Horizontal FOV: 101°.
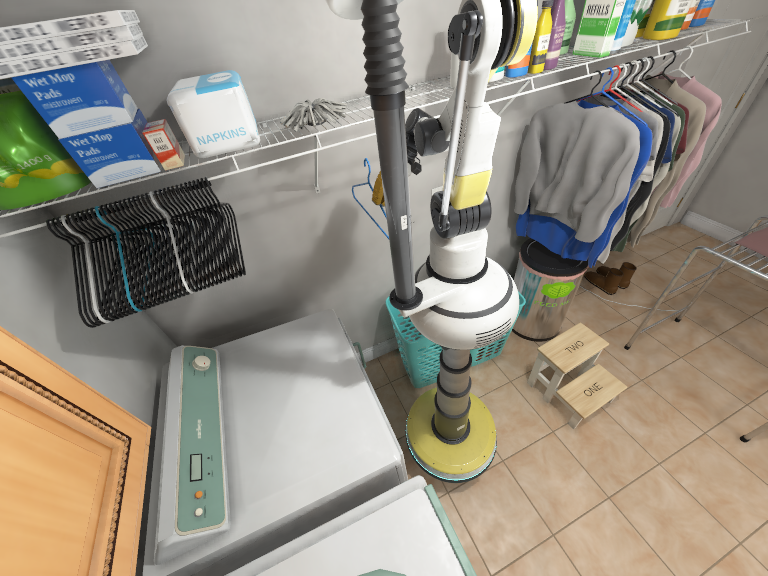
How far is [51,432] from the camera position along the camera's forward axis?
0.394m

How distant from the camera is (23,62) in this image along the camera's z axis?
65.5cm

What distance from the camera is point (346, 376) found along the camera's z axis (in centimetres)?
117.7

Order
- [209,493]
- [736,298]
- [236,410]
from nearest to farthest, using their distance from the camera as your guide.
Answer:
1. [209,493]
2. [236,410]
3. [736,298]

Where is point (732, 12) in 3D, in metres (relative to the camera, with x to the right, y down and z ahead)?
(1.908, -1.508, 1.742)

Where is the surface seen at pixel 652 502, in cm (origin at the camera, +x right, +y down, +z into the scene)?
(129.3, 103.3, 153.2)

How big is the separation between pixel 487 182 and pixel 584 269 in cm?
146.1

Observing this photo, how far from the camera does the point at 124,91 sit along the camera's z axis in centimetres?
83.7

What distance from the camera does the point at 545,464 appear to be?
1697mm

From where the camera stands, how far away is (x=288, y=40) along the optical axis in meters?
1.029

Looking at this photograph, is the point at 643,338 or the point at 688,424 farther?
the point at 643,338

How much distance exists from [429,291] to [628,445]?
1.697 metres

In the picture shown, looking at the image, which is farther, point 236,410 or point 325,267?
point 325,267

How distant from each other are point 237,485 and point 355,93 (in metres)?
1.378

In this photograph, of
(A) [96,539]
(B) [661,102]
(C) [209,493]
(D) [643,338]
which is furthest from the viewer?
(D) [643,338]

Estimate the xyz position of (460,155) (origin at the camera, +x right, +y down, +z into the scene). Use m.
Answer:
(0.154, -0.267, 0.641)

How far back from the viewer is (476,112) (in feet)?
1.850

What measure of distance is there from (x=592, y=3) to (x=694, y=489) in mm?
2199

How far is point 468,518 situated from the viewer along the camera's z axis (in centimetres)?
156.8

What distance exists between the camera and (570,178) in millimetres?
1508

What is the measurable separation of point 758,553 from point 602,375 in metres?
0.863

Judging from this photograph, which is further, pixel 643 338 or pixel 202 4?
pixel 643 338

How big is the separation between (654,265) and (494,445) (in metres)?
2.235
